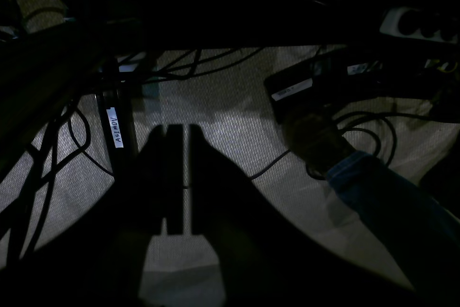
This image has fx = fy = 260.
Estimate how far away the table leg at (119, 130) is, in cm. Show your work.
Actual size: about 6.7 cm
Opposite edges: (103, 134), (134, 127)
Size in the image = sqrt((134 - 103)^2 + (134 - 127)^2) = 32 px
Depth = focal length * actual size / size in the image = 260 * 6.7 / 32 = 54.4 cm
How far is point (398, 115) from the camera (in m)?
0.596
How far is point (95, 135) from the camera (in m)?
0.599
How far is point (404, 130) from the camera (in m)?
0.619
